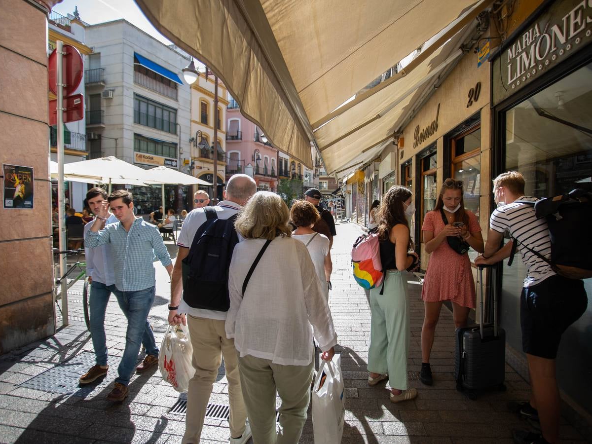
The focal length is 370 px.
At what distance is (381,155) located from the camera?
14888 millimetres

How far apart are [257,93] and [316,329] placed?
1560mm

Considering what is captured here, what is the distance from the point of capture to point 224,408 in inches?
126

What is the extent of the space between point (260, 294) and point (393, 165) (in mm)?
10338

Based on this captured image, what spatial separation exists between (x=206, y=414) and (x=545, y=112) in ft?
13.4

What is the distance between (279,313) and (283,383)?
0.42 meters

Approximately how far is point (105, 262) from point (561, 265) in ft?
12.3

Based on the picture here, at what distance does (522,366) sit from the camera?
11.5 feet

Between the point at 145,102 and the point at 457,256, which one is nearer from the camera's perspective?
the point at 457,256

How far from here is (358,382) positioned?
11.5ft

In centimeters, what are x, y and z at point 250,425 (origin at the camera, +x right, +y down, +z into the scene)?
(-27, 123, 224)

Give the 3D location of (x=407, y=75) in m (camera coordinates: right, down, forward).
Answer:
(1.75, -2.29, 5.72)

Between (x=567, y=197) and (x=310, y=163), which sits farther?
(x=310, y=163)

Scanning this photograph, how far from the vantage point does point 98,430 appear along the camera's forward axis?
9.29 ft

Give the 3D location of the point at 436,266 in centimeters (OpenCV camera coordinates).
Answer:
(134, 43, 350)

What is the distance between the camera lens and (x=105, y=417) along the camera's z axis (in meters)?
3.01

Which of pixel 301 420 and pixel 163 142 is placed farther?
pixel 163 142

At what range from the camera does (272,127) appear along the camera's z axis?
3082mm

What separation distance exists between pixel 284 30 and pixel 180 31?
149cm

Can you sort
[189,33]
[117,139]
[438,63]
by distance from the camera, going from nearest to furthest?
[189,33] → [438,63] → [117,139]

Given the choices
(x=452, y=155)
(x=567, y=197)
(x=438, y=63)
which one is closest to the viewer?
(x=567, y=197)

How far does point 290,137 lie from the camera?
4093 mm

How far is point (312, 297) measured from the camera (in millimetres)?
2225
